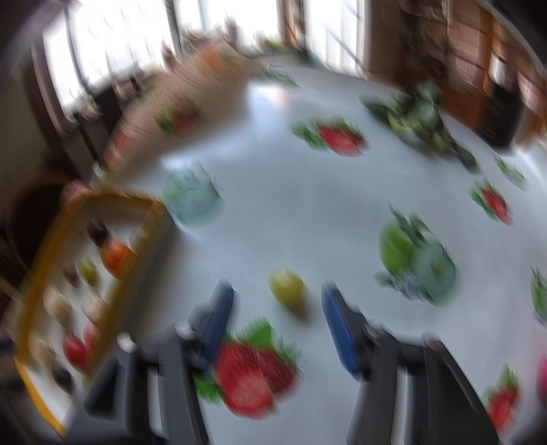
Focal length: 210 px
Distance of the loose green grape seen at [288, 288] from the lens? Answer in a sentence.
The image puts the loose green grape seen at [288, 288] at a depth of 14.7 centimetres.
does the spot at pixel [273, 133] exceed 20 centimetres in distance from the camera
yes
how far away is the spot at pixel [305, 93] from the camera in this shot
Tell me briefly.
The depth of the spot at pixel [305, 93] is 28.7 centimetres.
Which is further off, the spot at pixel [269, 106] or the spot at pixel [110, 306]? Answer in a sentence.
Of the spot at pixel [269, 106] and the spot at pixel [110, 306], the one farther from the camera is the spot at pixel [269, 106].
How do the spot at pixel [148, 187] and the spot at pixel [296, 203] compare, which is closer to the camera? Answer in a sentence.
When the spot at pixel [148, 187] and the spot at pixel [296, 203] are compared by distance to the camera, the closer is the spot at pixel [296, 203].
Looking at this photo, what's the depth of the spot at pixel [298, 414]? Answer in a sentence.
From where the picture was taken, the spot at pixel [298, 414] is about 10.5 centimetres away.
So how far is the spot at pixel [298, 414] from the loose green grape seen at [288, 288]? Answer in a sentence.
The distance from the spot at pixel [298, 414] to the loose green grape seen at [288, 288] is 9.6 centimetres.
